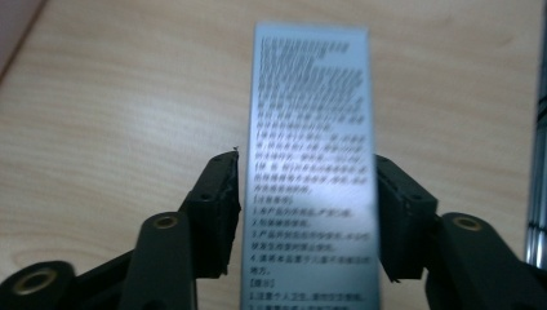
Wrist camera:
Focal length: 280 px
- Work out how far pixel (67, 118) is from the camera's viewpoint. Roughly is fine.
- Depth: 17 cm.
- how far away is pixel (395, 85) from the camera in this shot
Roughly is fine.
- Roughly 18 cm.
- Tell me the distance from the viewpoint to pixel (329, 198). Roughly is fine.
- That's 8 cm.
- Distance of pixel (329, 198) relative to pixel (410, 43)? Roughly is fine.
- It comes to 16 cm.
